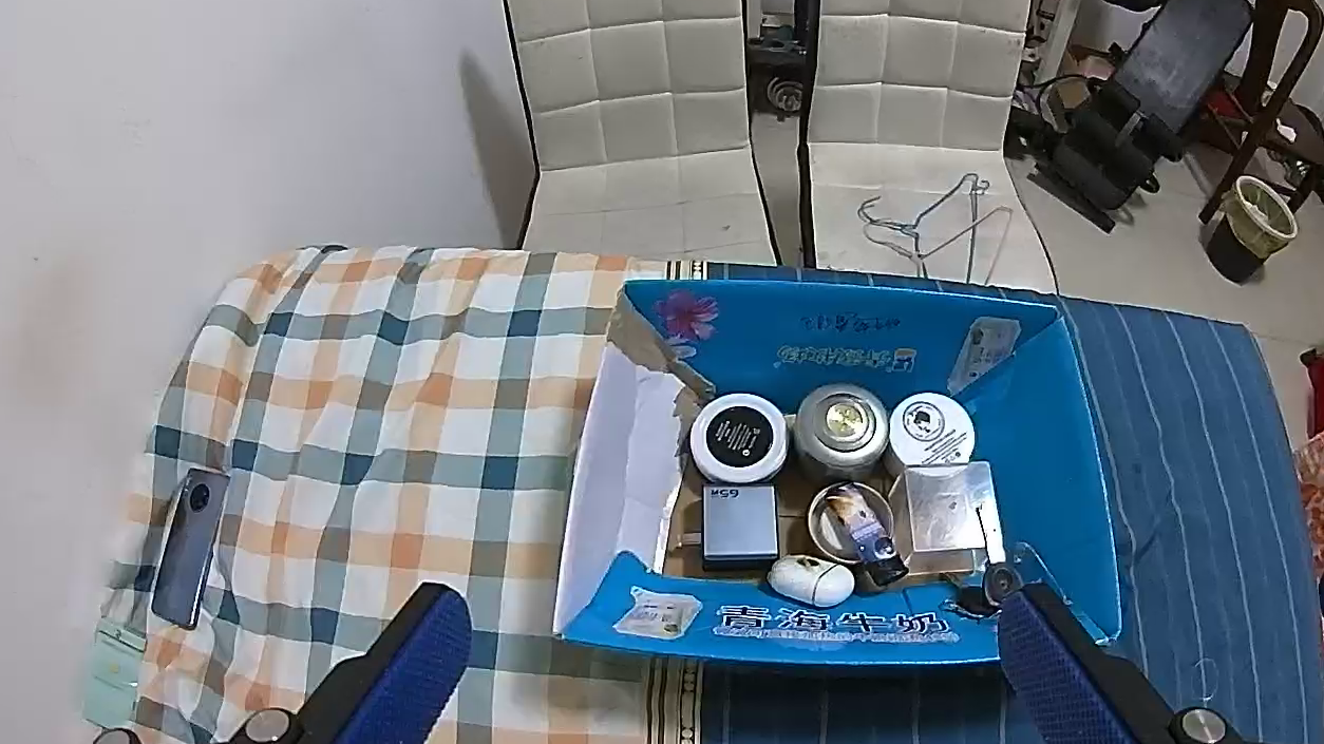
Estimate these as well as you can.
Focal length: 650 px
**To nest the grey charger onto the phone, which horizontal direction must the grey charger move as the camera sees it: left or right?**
left

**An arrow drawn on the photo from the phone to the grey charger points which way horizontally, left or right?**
right

